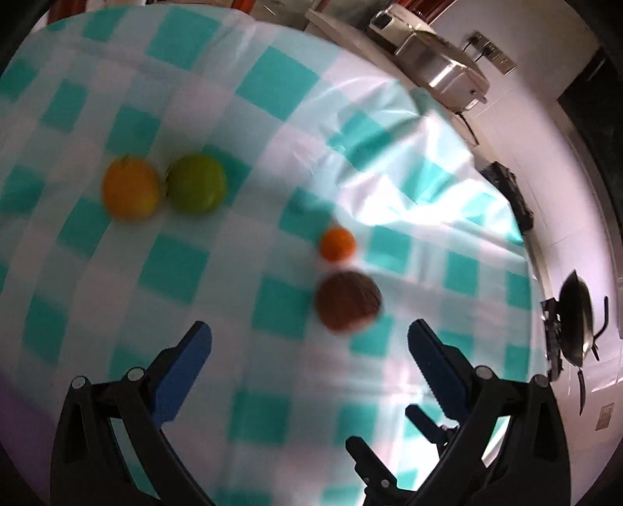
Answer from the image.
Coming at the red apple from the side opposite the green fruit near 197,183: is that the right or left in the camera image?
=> right
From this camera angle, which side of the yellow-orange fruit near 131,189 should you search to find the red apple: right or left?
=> right
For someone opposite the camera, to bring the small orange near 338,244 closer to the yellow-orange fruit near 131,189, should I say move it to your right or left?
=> right
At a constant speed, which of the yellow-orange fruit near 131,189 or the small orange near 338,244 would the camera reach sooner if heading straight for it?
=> the yellow-orange fruit
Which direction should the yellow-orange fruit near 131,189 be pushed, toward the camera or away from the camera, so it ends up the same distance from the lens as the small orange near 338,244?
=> away from the camera
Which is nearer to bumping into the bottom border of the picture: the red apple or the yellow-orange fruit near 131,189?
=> the red apple
